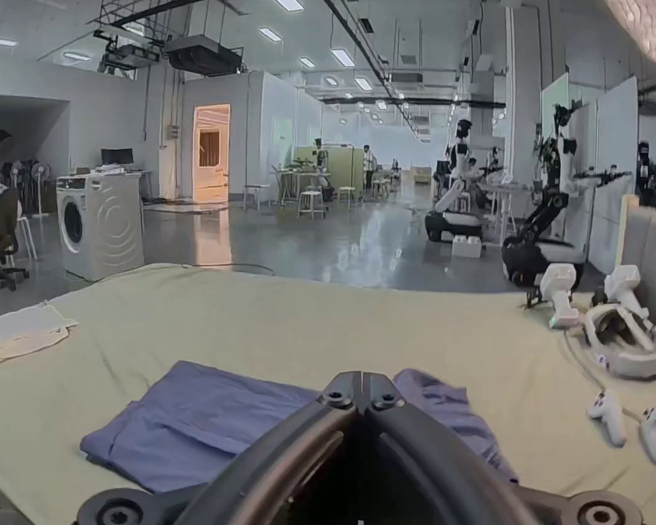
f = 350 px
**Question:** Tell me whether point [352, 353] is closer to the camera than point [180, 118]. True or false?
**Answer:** True.

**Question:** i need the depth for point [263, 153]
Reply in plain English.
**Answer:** By my estimate, point [263, 153] is 710 centimeters from the camera.

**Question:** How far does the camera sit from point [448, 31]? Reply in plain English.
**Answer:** Seen from the camera, point [448, 31] lies at a depth of 671 centimeters.

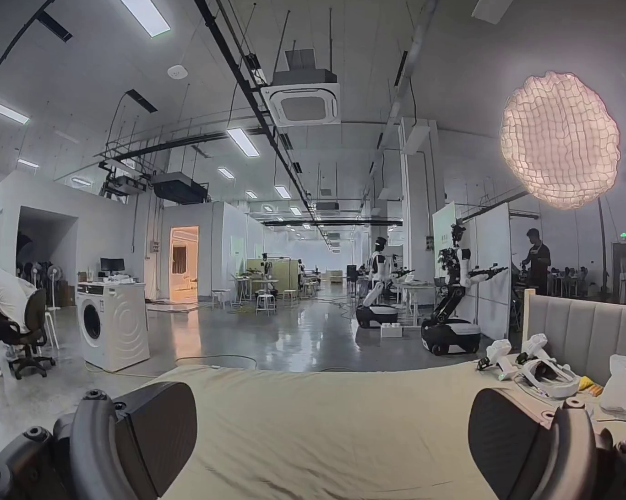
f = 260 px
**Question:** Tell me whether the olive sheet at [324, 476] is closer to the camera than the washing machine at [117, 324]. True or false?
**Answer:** True.

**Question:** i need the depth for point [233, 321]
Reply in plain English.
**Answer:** By my estimate, point [233, 321] is 482 centimeters from the camera.

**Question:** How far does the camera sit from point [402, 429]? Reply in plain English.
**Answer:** Seen from the camera, point [402, 429] lies at a depth of 64 centimeters.

